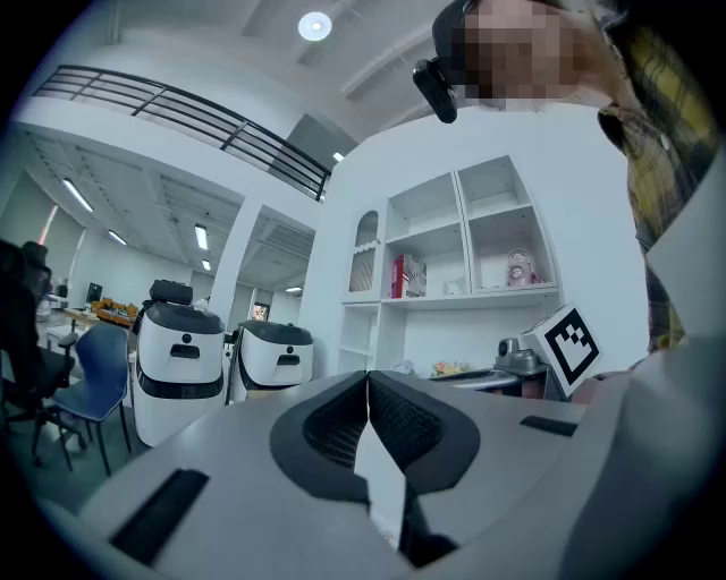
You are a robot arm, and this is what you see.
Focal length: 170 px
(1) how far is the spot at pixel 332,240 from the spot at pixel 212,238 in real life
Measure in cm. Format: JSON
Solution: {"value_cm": 303.7}
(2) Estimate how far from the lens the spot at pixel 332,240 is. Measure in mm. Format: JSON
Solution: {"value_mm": 1817}
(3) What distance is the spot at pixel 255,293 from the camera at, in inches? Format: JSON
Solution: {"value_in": 254.0}
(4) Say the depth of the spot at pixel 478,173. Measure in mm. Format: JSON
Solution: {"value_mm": 639}
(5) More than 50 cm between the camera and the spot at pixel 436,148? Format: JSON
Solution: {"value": true}
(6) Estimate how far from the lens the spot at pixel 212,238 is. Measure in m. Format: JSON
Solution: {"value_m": 2.821}
